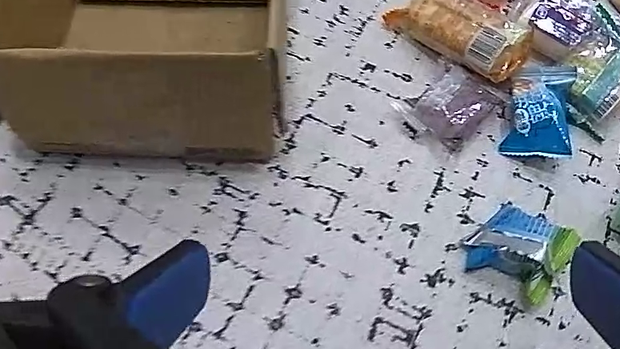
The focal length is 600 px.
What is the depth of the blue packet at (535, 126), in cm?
36.6
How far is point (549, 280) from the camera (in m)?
0.29
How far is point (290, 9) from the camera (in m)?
0.41
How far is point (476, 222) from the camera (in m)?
0.33
